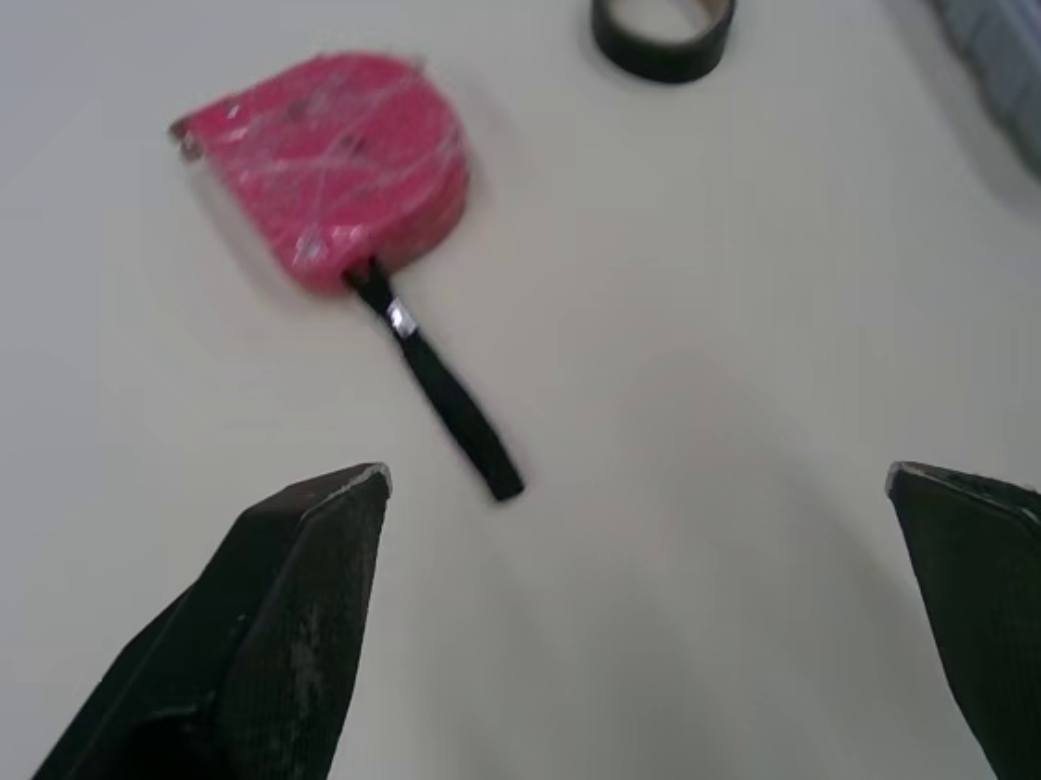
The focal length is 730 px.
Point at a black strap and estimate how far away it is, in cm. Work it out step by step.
Position in the image: (439, 388)
Endpoints: (359, 265), (515, 495)
Apparent size = sqrt((515 - 359)**2 + (495 - 265)**2) = 278 px
Physical size ~ 6.7 cm
Depth = focal length * physical size / apparent size = 730 * 6.7 / 278 = 17.6 cm
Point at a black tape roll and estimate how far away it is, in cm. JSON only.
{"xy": [664, 13], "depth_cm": 21.9}
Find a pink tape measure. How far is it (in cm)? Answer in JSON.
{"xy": [326, 167], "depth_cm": 17.5}
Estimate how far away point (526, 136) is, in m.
0.20
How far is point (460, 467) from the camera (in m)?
0.17
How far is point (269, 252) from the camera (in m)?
0.19
